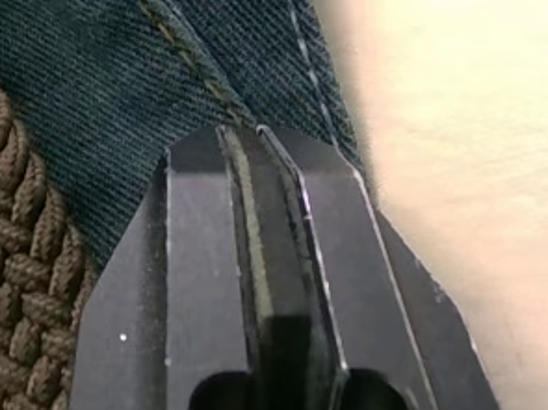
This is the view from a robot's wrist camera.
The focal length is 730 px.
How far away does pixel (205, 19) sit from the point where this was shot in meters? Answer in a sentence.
From where the picture was taken, pixel (205, 19) is about 0.098 m away.
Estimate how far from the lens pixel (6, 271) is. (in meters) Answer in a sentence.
Pixel (6, 271) is at a depth of 0.080 m.
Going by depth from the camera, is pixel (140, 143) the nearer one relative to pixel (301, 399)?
no
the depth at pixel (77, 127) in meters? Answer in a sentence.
The scene depth at pixel (77, 127) is 0.099 m.
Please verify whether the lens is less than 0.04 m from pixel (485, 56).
no
